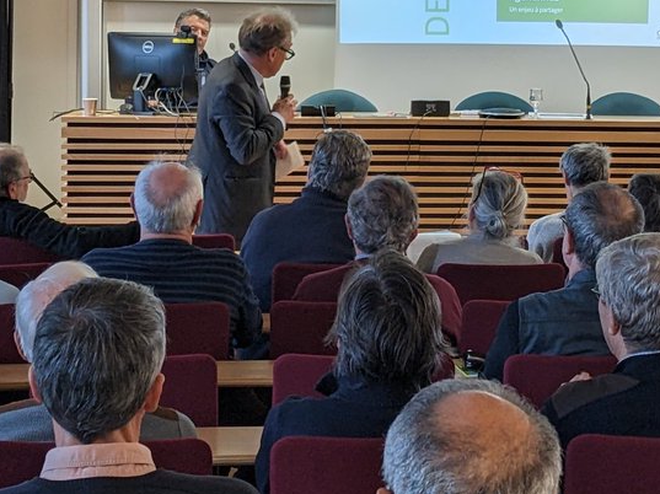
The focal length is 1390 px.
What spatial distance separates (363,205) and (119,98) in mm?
4335

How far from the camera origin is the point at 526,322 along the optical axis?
11.6ft

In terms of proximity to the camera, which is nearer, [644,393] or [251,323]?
[644,393]

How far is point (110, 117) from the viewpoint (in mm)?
7576

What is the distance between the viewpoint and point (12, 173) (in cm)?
508

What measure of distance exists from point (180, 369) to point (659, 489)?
3.83ft

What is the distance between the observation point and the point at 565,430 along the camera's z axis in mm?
2824

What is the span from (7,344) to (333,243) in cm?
126

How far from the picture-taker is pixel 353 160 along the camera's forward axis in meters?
4.90

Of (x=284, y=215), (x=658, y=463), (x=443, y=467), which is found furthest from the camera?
(x=284, y=215)

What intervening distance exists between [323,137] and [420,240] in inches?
109

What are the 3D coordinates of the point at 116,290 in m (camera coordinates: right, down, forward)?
(-0.36, 0.07, 2.34)

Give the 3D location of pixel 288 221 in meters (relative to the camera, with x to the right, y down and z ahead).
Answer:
(-0.15, -0.09, 4.93)

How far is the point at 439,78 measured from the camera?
10022 mm

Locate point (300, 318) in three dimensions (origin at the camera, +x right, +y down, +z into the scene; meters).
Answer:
(-0.08, 0.20, 3.92)

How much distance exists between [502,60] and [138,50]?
313 cm

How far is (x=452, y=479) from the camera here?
59.4 inches

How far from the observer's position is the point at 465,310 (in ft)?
13.3

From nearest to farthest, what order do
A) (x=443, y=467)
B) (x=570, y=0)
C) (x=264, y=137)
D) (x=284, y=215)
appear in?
(x=443, y=467), (x=284, y=215), (x=264, y=137), (x=570, y=0)

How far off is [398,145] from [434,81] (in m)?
2.36

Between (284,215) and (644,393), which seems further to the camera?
(284,215)

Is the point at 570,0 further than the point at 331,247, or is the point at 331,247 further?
the point at 570,0

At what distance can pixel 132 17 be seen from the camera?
9790 millimetres
